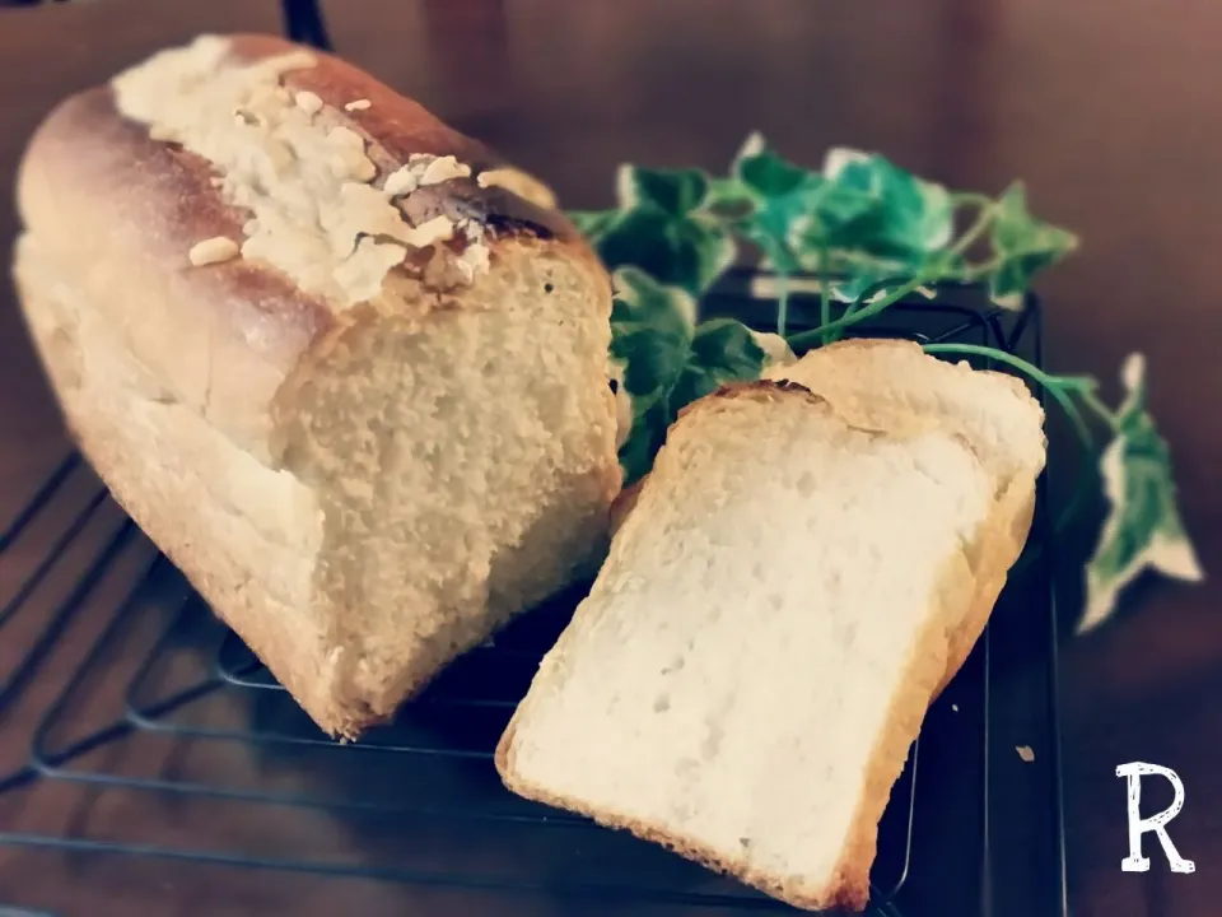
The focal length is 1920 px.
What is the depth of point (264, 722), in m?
0.484
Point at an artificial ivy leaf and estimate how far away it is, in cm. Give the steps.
Location: (1137, 507)
Endpoints: (1101, 622), (1139, 354)
Size in pixels = √((1139 − 1101)² + (622 − 354)²) = 271 px
Real size ≈ 6.9 cm
Distance = focal length × real size / size in pixels = 1920 × 6.9 / 271 = 48.9 cm
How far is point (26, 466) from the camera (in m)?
0.567
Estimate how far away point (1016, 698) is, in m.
0.469
